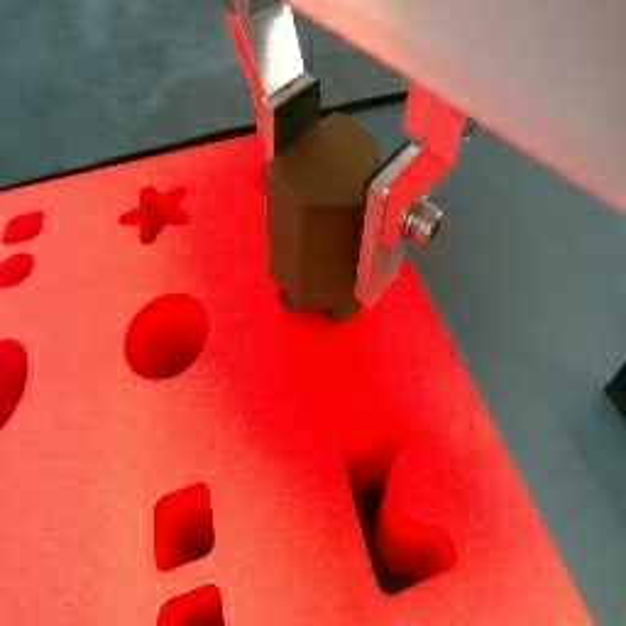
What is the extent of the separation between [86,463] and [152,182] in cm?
12.6

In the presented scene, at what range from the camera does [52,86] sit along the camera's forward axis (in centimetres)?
28.9

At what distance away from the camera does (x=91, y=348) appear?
0.521 ft

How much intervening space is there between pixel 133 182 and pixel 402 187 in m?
0.170

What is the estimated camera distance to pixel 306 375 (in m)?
0.151

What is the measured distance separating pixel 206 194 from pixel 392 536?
0.156m

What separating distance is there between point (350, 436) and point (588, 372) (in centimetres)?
15.3

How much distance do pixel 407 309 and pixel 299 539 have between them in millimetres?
85

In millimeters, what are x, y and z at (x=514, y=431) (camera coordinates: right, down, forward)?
(105, 44, 192)

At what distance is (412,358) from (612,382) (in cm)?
12.7

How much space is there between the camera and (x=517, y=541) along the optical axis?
0.119 m

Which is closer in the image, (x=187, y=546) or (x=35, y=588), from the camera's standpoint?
(x=35, y=588)

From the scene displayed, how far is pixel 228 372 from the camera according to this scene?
152 millimetres

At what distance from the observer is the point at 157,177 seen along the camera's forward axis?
21.8cm

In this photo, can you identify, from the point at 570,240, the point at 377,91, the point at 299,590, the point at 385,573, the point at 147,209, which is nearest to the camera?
the point at 299,590

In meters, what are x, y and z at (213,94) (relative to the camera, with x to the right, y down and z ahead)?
(-0.075, -0.136, 0.311)

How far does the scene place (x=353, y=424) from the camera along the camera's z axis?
14.0 cm

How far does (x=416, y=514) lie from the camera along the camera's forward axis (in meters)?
0.124

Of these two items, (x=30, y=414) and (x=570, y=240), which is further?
(x=570, y=240)

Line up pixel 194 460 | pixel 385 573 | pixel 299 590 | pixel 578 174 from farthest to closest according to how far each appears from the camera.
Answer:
pixel 385 573 > pixel 194 460 > pixel 299 590 > pixel 578 174

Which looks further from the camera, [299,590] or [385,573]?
[385,573]

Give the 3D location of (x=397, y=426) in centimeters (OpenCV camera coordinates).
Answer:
(3.5, 3.1, 14.4)

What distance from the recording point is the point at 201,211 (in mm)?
201
